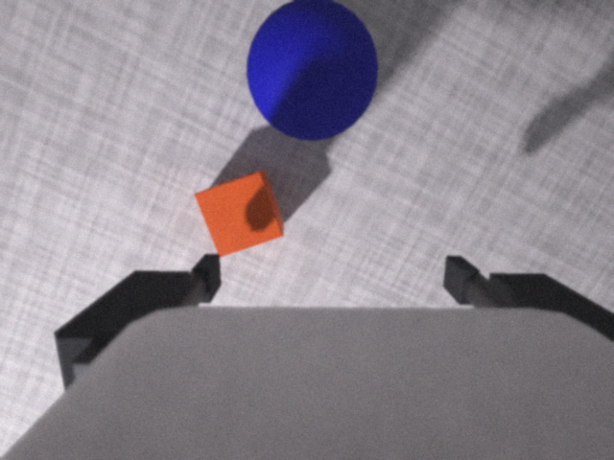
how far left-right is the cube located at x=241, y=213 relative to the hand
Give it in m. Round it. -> In the left-right direction, the cube located at x=241, y=213 is displaced from the claw by 0.04 m to the left.
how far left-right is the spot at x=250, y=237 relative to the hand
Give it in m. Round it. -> In the left-right direction, the spot at x=250, y=237 is displaced from the claw by 0.04 m to the left.
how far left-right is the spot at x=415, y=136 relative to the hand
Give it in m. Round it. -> In the left-right direction, the spot at x=415, y=136 is displaced from the claw by 0.05 m to the right.
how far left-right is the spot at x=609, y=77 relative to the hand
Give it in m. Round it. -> In the left-right direction, the spot at x=609, y=77 is displaced from the claw by 0.15 m to the right.
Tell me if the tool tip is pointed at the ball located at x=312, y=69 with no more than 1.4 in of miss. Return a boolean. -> False
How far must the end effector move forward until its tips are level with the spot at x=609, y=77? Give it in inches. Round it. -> The fingertips would draw level with the spot at x=609, y=77 after a forward move of 3 in.
